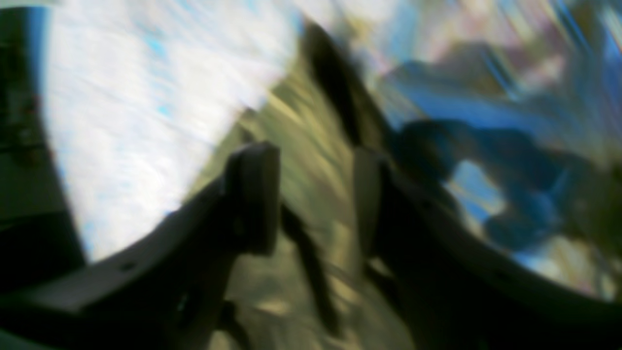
[INFO] farther from camera (the spot at column 181, row 36 vs the spot at column 244, row 101): the spot at column 181, row 36
[INFO] closest to lens, the spot at column 173, row 62 or the spot at column 596, row 222: the spot at column 596, row 222
[INFO] depth of the spot at column 439, row 163: 0.158 m
